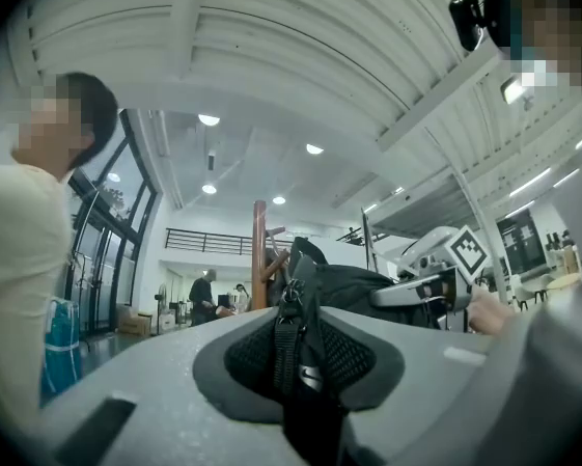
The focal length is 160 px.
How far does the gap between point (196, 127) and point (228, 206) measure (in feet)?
11.938

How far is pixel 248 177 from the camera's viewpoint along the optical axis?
17.872ft

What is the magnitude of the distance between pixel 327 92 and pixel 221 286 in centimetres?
662.2

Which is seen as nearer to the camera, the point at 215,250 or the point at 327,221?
the point at 215,250

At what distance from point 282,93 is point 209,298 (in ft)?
9.593

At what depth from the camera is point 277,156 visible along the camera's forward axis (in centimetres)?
471.5

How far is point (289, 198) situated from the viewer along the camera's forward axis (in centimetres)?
662.5

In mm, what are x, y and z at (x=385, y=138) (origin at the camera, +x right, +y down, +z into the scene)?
(979, -986, 1329)

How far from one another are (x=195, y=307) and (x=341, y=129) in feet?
10.330

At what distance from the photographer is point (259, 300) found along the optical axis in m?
0.303

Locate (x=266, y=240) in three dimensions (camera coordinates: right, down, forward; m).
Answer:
(-0.059, 0.017, 0.364)

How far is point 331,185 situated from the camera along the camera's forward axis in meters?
5.992

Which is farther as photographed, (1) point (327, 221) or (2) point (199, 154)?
(1) point (327, 221)

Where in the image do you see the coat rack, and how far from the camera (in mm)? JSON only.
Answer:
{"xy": [260, 251], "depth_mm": 343}

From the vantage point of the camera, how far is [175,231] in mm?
5490

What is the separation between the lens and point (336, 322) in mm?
82

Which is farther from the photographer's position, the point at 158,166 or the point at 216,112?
the point at 158,166

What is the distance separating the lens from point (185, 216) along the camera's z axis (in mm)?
5841
